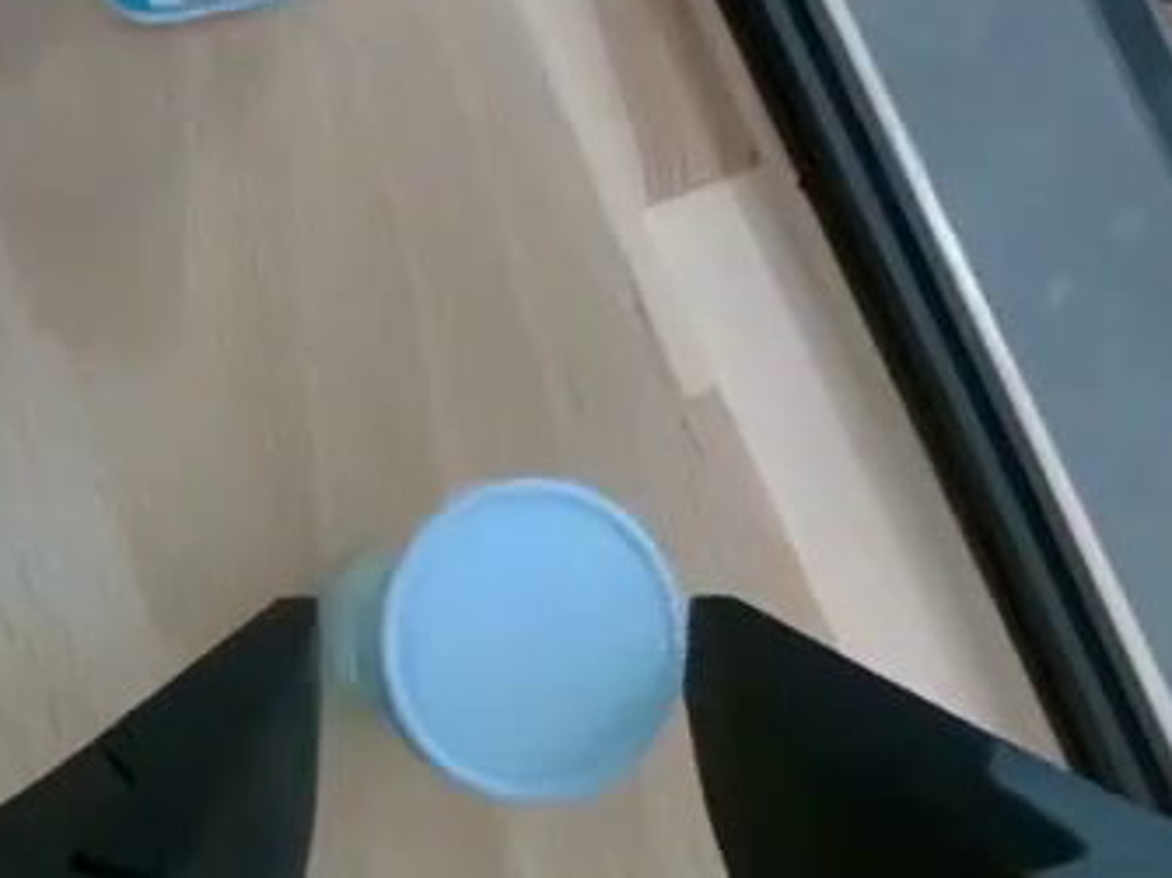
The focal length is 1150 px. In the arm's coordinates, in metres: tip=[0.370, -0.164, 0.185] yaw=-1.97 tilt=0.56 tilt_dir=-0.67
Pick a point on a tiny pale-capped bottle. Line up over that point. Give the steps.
Tiny pale-capped bottle: at (530, 631)
Spot straight below the gripper: (535, 662)
Gap right in the picture ≈ -0.003 m
Gap up in the picture ≈ 0.002 m
Picture right, in the arm's axes = (cos(yaw), sin(yaw)) = (cos(-1.97), sin(-1.97)) = (-0.389, -0.921)
Picture up, in the arm's axes = (-sin(yaw), cos(yaw)) = (0.921, -0.389)
Move = gap right × picture right + gap up × picture up = -0.003 × (-0.389, -0.921) + 0.002 × (0.921, -0.389) = (0.003, 0.002) m
Target = tip + move = (0.370, -0.164) + (0.003, 0.002) = (0.373, -0.162) m
Length of the move = √(0.003² + 0.002²) = 0.004 m
Lined up to begin with (within 0.02 m)? 0.004 < 0.02, so yes
